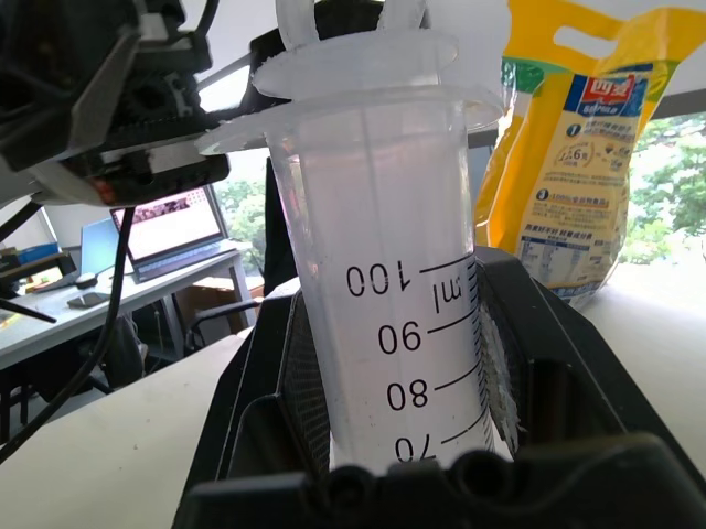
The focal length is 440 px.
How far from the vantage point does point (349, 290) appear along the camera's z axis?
75mm

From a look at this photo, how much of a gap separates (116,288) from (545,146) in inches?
12.24

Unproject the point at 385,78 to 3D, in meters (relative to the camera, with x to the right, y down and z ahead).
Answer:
(0.006, -0.030, 0.072)

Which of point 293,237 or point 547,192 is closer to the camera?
point 293,237

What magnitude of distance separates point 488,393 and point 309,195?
5.3 centimetres

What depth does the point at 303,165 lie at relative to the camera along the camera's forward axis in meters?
0.073

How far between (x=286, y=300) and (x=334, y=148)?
3.2cm

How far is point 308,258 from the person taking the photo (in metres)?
0.078

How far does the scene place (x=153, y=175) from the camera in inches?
6.01

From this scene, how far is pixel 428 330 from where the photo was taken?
0.249 ft

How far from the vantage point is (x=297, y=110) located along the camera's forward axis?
68 millimetres

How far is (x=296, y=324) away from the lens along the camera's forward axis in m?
0.081

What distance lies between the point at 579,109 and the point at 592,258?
126 mm

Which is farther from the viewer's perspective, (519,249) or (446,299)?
(519,249)

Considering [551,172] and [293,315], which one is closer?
[293,315]

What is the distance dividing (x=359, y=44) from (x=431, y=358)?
5.4 centimetres

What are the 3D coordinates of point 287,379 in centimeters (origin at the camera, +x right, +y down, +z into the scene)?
(-0.9, 1.8, 6.7)

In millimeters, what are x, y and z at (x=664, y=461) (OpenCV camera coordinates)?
(38, 23, 51)

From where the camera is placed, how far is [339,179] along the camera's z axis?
7.1cm

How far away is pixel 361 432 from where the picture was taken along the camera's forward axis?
0.268 feet

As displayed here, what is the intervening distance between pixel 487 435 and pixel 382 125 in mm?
63
